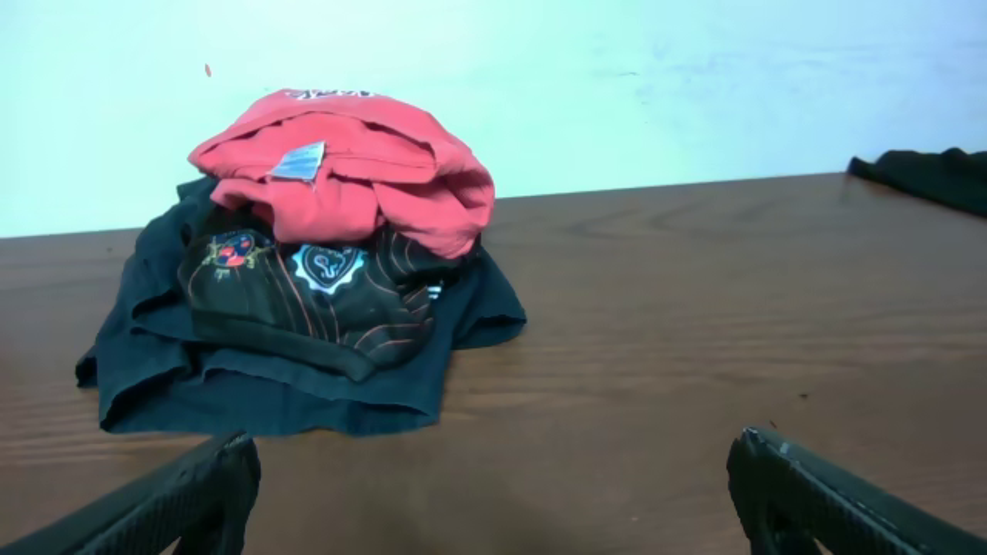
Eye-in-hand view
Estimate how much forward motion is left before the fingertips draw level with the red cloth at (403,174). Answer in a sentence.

Counting only the direction the gripper points, the red cloth is ahead of the jaw tips by 26.2 centimeters.

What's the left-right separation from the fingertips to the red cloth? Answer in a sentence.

Measured sideways from the fingers, the position of the red cloth is 6.3 centimeters to the left.

